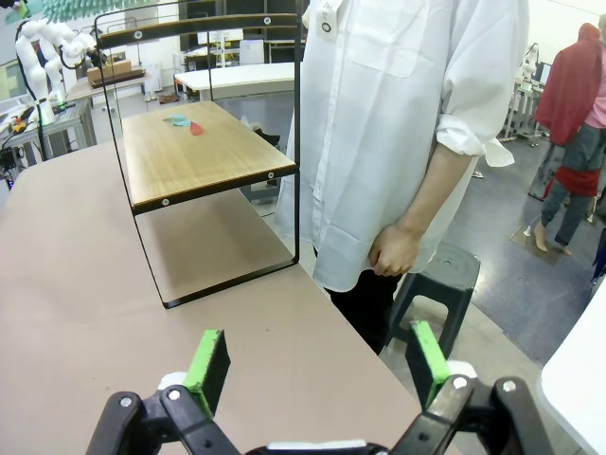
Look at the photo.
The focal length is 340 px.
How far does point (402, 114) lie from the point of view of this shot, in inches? 18.8
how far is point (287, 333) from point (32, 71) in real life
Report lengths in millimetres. 2404
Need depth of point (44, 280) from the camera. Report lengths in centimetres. 46.1
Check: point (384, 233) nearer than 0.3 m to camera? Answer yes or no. no
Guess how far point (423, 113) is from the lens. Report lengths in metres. 0.473
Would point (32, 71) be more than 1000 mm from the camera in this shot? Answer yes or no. yes
